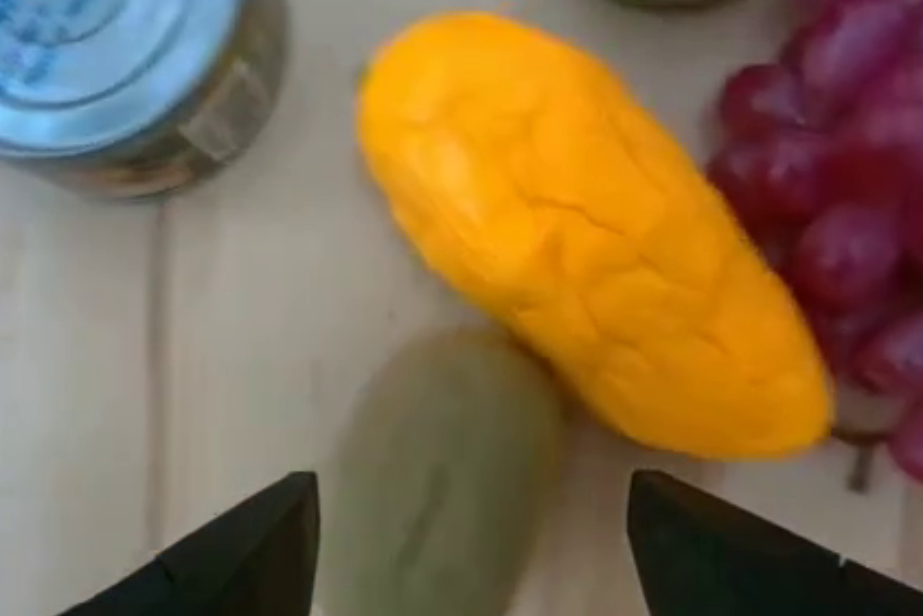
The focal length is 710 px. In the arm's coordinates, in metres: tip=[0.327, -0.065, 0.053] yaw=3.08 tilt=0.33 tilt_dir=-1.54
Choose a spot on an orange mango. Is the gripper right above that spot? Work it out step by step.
Orange mango: pixel (588, 235)
Spot straight below the gripper: (472, 462)
Offset right in the picture ≈ 0.019 m
Offset up in the picture ≈ 0.043 m
Picture right, in the arm's axes = (cos(yaw), sin(yaw)) = (cos(3.08), sin(3.08)) = (-0.998, 0.062)
Picture up, in the arm's axes = (-sin(yaw), cos(yaw)) = (-0.062, -0.998)
Move = offset right × picture right + offset up × picture up = 0.019 × (-0.998, 0.062) + 0.043 × (-0.062, -0.998) = (-0.022, -0.042) m
Target = tip + move = (0.327, -0.065) + (-0.022, -0.042) = (0.305, -0.107) m
Distance to move = √((-0.022)² + (-0.042)²) = 0.047 m
Lined up (within 0.02 m)? 0.047 ≥ 0.02, so no
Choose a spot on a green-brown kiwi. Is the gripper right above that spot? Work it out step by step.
Green-brown kiwi: pixel (443, 516)
Spot straight below the gripper: (472, 462)
Offset right in the picture ≈ -0.006 m
Offset up in the picture ≈ -0.010 m
Picture right, in the arm's axes = (cos(yaw), sin(yaw)) = (cos(3.08), sin(3.08)) = (-0.998, 0.062)
Picture up, in the arm's axes = (-sin(yaw), cos(yaw)) = (-0.062, -0.998)
Move = offset right × picture right + offset up × picture up = -0.006 × (-0.998, 0.062) + (-0.010) × (-0.062, -0.998) = (0.007, 0.010) m
Target = tip + move = (0.327, -0.065) + (0.007, 0.010) = (0.334, -0.055) m
Distance to move = √(0.007² + 0.010²) = 0.012 m
Lined up (within 0.02 m)? 0.012 < 0.02, so yes
